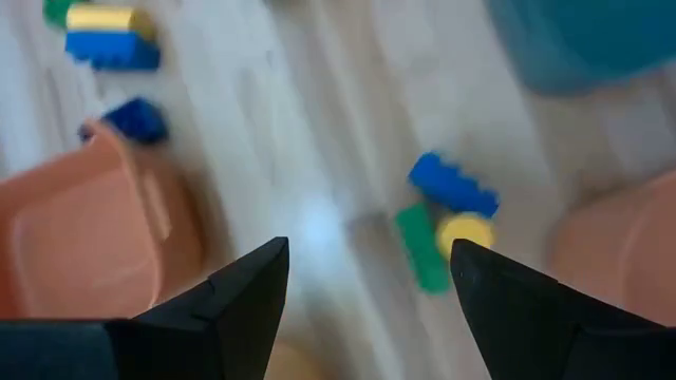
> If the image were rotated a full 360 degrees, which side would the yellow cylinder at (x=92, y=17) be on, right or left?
left
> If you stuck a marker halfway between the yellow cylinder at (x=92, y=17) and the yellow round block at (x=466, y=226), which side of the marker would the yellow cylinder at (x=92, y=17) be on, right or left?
left
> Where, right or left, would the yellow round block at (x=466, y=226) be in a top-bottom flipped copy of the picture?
right
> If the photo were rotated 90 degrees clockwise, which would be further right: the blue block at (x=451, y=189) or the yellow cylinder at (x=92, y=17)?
the yellow cylinder
